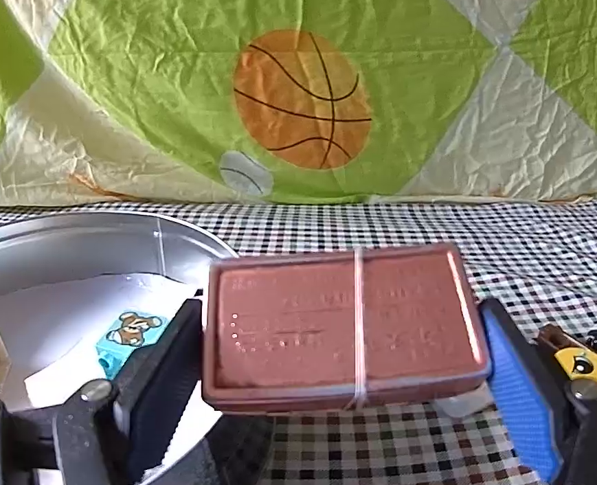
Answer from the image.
camera to the flat reddish-brown tin box located at (347, 330) distance pls

102 millimetres

What's the distance between the flat reddish-brown tin box located at (347, 330) and the blue bear block located at (132, 334)?

163 millimetres

which one closer to camera, the blue bear block located at (132, 334) or pixel (109, 78)?

the blue bear block located at (132, 334)

